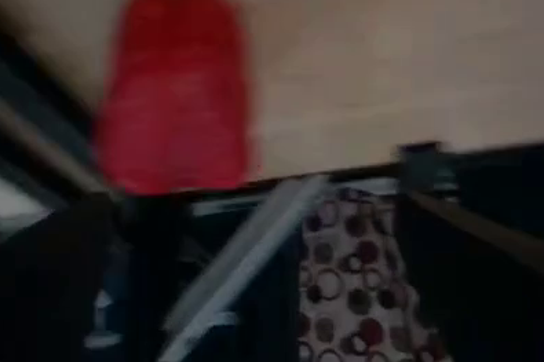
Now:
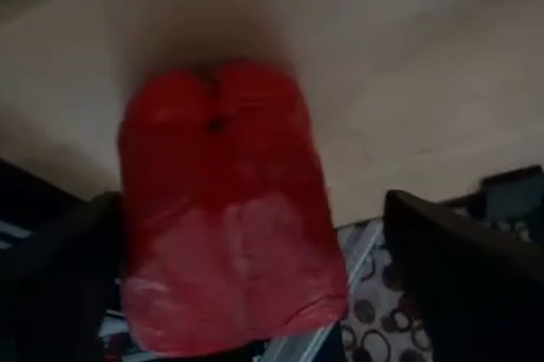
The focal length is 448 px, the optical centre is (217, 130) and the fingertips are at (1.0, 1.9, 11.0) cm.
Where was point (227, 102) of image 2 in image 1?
[190, 12]
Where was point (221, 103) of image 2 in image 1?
[181, 12]
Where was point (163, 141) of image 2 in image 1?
[143, 29]
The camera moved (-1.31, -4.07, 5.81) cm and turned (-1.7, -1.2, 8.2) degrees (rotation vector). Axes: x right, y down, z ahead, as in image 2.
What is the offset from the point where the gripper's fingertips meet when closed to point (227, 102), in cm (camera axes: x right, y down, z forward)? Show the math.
In image 1: (190, 12)
Lens distortion: small
Corrected for the turn = (190, 12) rotated by (1.7, 1.2, -8.2) degrees = (182, 2)
Shift in y = 2 − 102 = -100 px
Pixels from centre = 2 − 130 = -128 px
Depth = (focal length × move down − pixels from centre × move ahead) / shift = (448 × (-4.07) − (-128) × 5.81) / (-100) = (-1823.36 − (-743.68)) / (-100) = -1079.68 / (-100) = 10.8 cm
Right of the camera = (x − centre x) × depth / focal length = (227 − 217) × 10.8 / 448 = 0.2 cm
Down from the camera = (y − centre y) × depth / focal length = (102 − 130) × 10.8 / 448 = -0.7 cm
From the fingertips = (right, down, depth) − fingertips = (0.2, -0.7, 10.8) − (1.0, 1.9, 11.0) = (-0.8, -2.6, -0.2) cm
Between the fingers? no
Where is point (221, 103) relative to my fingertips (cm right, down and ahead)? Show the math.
In image 1: (181, 12)
Lens distortion: small
Corrected for the turn = (181, 12) rotated by (1.7, 1.2, -8.2) degrees = (173, 4)
Shift in y = 4 − 103 = -99 px
Pixels from centre = 4 − 130 = -126 px
Depth = (focal length × move down − pixels from centre × move ahead) / shift = (448 × (-4.07) − (-126) × 5.81) / (-99) = (-1823.36 − (-732.06)) / (-99) = -1091.3 / (-99) = 11.0 cm
Right of the camera = (x − centre x) × depth / focal length = (221 − 217) × 11.0 / 448 = 0.1 cm
Down from the camera = (y − centre y) × depth / focal length = (103 − 130) × 11.0 / 448 = -0.7 cm
From the fingertips = (right, down, depth) − fingertips = (0.1, -0.7, 11.0) − (1.0, 1.9, 11.0) = (-0.9, -2.6, 0.0) cm
Between the fingers? no
